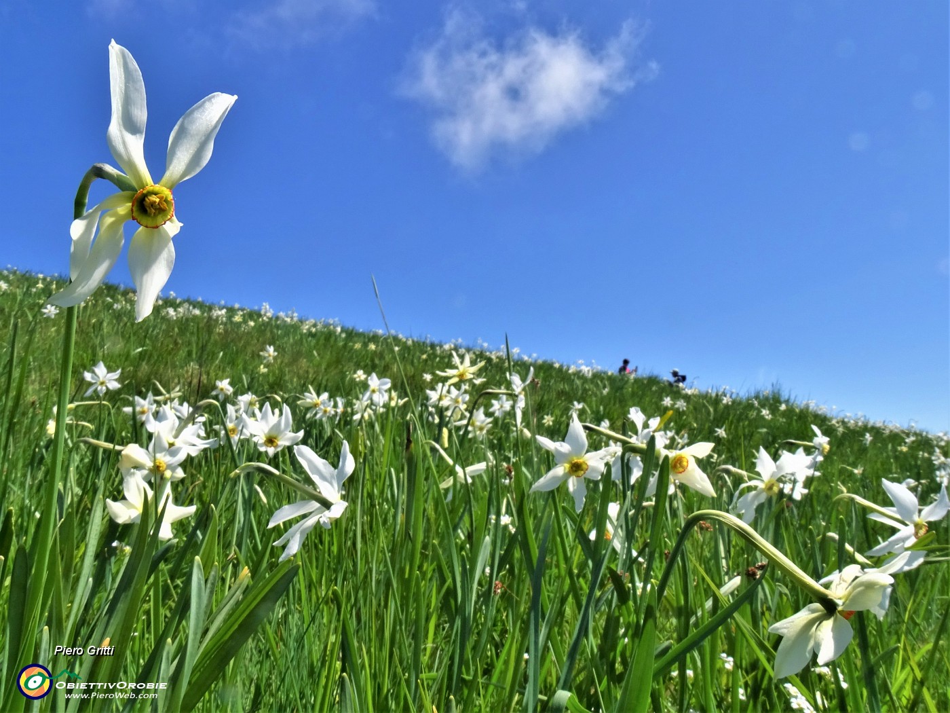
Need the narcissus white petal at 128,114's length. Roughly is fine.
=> about 3 cm
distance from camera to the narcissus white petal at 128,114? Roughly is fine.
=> about 16 cm
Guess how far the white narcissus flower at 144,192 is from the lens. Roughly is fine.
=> about 17 cm
